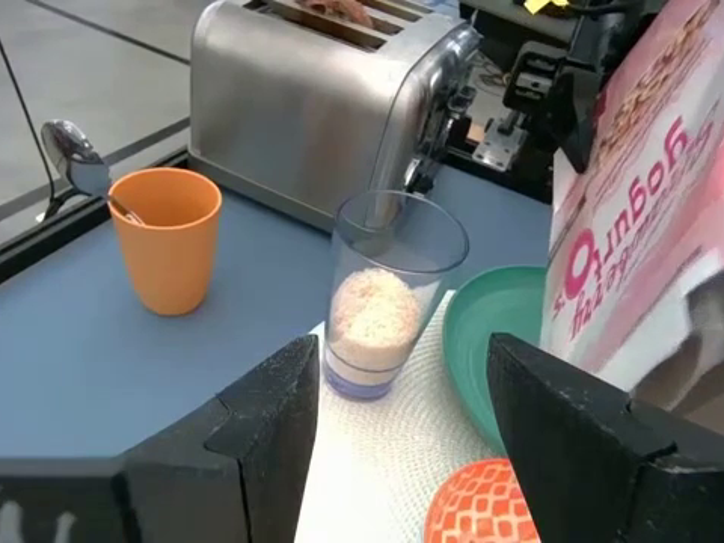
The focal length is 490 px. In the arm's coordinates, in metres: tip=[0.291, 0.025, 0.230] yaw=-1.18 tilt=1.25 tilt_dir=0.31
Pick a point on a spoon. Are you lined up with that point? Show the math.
Spoon: pixel (71, 147)
Where the gripper would land if lowered vertically: below the picture
Offset right in the picture ≈ -0.177 m
Offset up in the picture ≈ 0.221 m
Picture right, in the arm's axes = (cos(yaw), sin(yaw)) = (cos(-1.18), sin(-1.18)) = (0.381, -0.925)
Picture up, in the arm's axes = (-sin(yaw), cos(yaw)) = (0.925, 0.381)
Move = offset right · picture right + offset up · picture up = -0.177 · (0.381, -0.925) + 0.221 · (0.925, 0.381) = (0.137, 0.248) m
Target = tip + move = (0.291, 0.025) + (0.137, 0.248) = (0.428, 0.273) m
Length of the move = √(0.137² + 0.248²) = 0.283 m
Lined up (within 0.02 m)? 0.283 ≥ 0.02, so no
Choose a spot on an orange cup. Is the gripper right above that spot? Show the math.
Orange cup: pixel (165, 239)
Where the gripper would land if lowered vertically: below the picture
Offset right in the picture ≈ -0.115 m
Offset up in the picture ≈ 0.211 m
Picture right, in the arm's axes = (cos(yaw), sin(yaw)) = (cos(-1.18), sin(-1.18)) = (0.381, -0.925)
Picture up, in the arm's axes = (-sin(yaw), cos(yaw)) = (0.925, 0.381)
Move = offset right · picture right + offset up · picture up = -0.115 · (0.381, -0.925) + 0.211 · (0.925, 0.381) = (0.151, 0.187) m
Target = tip + move = (0.291, 0.025) + (0.151, 0.187) = (0.442, 0.212) m
Length of the move = √(0.151² + 0.187²) = 0.240 m
Lined up (within 0.02 m)? 0.240 ≥ 0.02, so no
